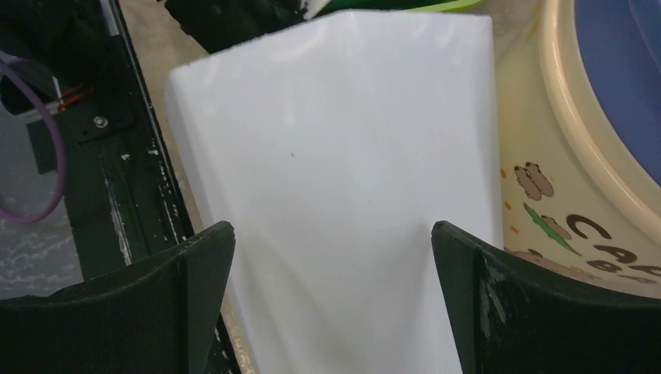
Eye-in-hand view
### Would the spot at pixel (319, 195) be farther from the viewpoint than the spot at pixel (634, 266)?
Nope.

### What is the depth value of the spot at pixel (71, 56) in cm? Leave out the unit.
35.2

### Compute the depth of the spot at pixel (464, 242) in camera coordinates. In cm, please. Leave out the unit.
11.5

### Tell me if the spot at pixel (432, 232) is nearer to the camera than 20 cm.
Yep.

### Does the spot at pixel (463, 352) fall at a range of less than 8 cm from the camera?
Nope.

